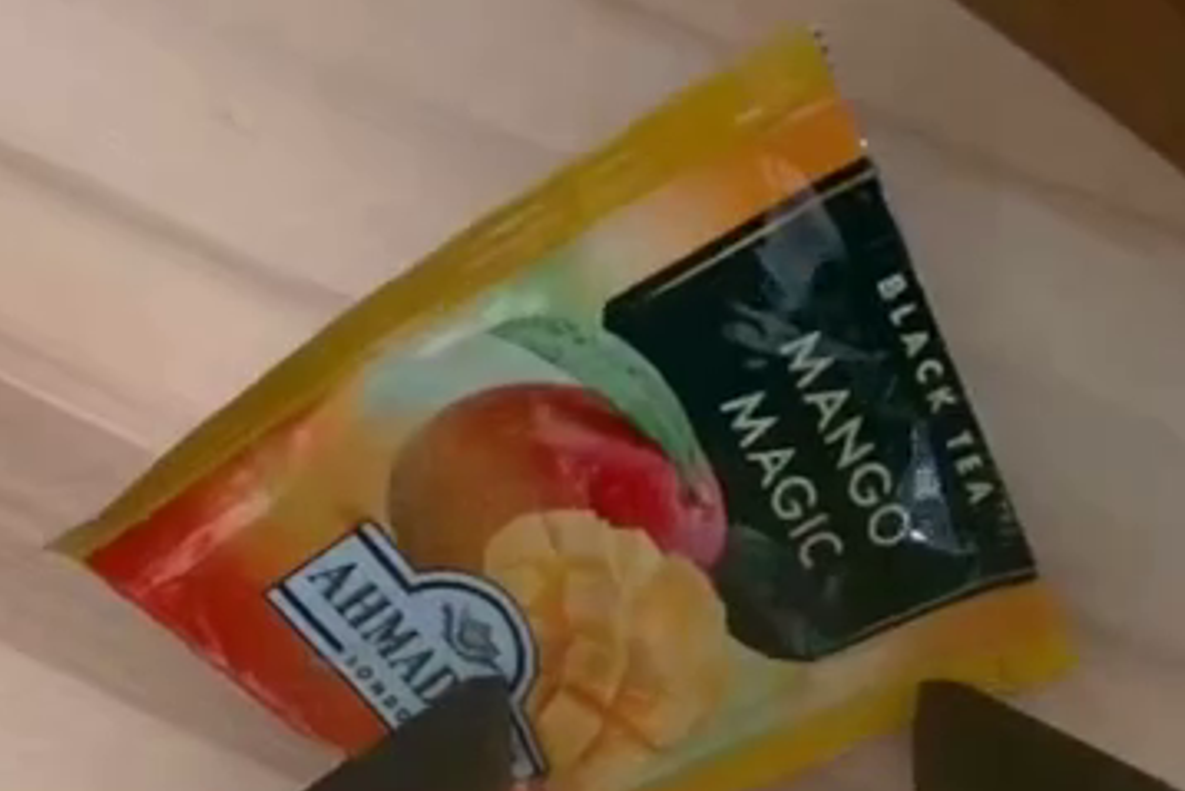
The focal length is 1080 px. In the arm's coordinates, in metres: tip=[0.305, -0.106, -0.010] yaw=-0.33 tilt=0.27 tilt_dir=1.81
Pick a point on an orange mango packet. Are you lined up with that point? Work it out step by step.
Orange mango packet: pixel (604, 481)
Spot straight below the gripper: (721, 724)
Offset right in the image ≈ -0.010 m
Offset up in the image ≈ 0.026 m
Image right, in the arm's axes = (cos(yaw), sin(yaw)) = (cos(-0.33), sin(-0.33)) = (0.946, -0.324)
Image up, in the arm's axes = (-sin(yaw), cos(yaw)) = (0.324, 0.946)
Move = offset right × image right + offset up × image up = -0.010 × (0.946, -0.324) + 0.026 × (0.324, 0.946) = (-0.001, 0.028) m
Goal = tip + move = (0.305, -0.106) + (-0.001, 0.028) = (0.304, -0.078) m
Distance to move = √((-0.001)² + 0.028²) = 0.028 m
Lined up (within 0.02 m)? 0.028 ≥ 0.02, so no
